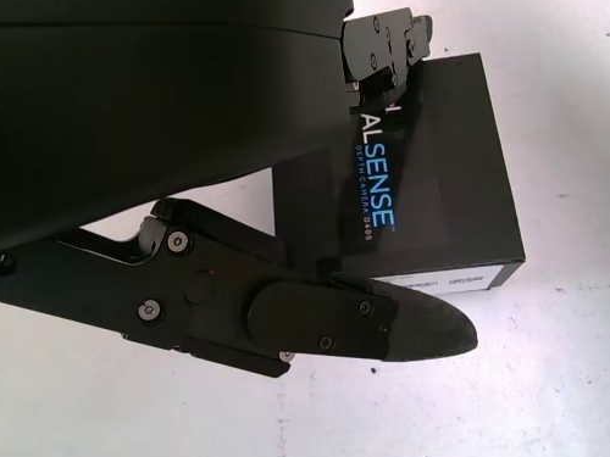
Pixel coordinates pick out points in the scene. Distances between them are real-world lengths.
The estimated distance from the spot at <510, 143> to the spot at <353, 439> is 17.7 cm.
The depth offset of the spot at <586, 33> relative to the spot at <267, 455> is 6.0 cm.
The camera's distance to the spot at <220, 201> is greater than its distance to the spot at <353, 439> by 4.2 cm.
